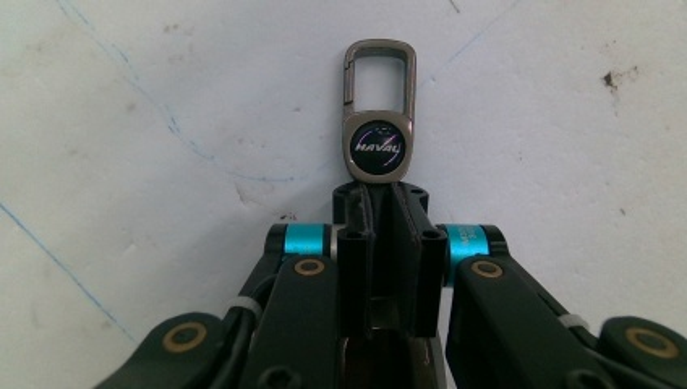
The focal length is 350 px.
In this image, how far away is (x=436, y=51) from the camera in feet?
0.36

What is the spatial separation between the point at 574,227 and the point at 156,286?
0.447 ft

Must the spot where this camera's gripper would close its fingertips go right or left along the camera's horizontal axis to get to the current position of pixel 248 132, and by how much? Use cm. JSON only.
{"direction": "left", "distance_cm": 3.9}

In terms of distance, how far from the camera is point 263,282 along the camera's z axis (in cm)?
7.3

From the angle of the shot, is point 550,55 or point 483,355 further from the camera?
point 550,55

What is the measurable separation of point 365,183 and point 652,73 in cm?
10.8

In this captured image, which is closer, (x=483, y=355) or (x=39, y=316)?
(x=483, y=355)

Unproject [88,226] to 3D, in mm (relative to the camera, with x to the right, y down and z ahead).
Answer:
(-77, 9, 105)

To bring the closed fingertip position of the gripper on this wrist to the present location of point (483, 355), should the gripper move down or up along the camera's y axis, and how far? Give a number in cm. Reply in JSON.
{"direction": "down", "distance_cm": 2.1}

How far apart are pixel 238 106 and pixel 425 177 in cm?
6.2

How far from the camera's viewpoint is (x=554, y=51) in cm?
11.4

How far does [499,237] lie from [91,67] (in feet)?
0.40

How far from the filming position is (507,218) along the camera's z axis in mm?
115

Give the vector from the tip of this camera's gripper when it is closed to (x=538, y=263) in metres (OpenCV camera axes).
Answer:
(0.055, 0.015, 0.003)

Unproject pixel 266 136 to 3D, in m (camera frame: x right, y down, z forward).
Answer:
(-0.024, -0.018, 0.108)

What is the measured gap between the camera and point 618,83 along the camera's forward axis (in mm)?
116

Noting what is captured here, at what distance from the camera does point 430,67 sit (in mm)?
111

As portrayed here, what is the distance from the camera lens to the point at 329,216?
0.11 m

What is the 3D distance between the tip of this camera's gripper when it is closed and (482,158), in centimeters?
4.0

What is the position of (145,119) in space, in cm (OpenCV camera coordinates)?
(-6.0, -2.3, 10.5)

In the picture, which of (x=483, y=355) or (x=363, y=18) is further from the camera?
(x=363, y=18)

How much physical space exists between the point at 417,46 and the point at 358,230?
6.8 centimetres

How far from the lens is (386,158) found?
0.09 metres

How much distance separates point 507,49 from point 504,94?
0.048 feet

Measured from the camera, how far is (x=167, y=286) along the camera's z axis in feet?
0.35
